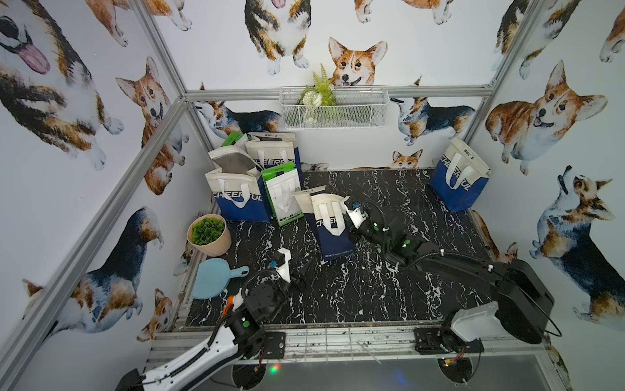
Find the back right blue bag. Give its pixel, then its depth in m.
(461, 176), 0.972 m
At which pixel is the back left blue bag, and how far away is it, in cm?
(239, 188), 88.6 cm
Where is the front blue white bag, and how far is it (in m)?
(268, 151), 0.991 m
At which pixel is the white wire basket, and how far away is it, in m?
(355, 107), 0.860 m
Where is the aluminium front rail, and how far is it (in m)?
(305, 342), 0.762 m
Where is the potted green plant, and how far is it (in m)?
(209, 234), 0.895 m
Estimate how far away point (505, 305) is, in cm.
43.4
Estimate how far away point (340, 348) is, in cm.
75.1
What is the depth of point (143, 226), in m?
0.722
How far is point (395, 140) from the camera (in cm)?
116.0
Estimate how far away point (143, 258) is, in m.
0.723
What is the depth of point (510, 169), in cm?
88.9
